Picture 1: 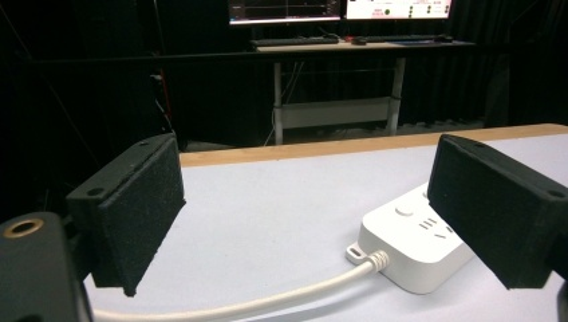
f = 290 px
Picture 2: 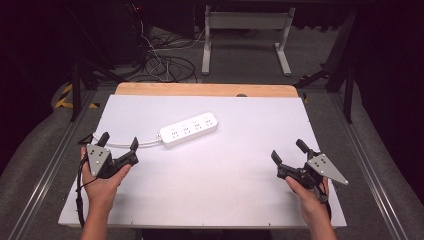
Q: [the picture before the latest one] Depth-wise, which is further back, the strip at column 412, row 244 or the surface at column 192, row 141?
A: surface at column 192, row 141
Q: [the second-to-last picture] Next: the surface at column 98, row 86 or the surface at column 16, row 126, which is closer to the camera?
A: surface at column 16, row 126
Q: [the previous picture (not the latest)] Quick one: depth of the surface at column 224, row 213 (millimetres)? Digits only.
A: 304
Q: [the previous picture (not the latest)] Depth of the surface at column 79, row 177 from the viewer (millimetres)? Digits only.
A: 1236
